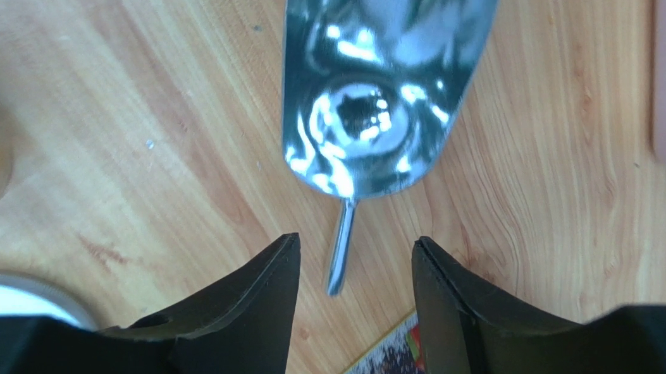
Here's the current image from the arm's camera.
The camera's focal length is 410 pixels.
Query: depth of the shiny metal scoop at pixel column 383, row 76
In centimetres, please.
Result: 14.4
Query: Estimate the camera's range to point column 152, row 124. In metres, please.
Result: 0.170
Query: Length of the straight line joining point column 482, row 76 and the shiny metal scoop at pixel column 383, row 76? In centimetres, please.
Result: 6.2
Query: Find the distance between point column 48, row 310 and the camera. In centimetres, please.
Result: 19.4
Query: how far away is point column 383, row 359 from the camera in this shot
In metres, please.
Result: 0.233
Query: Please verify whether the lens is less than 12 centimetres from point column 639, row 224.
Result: no
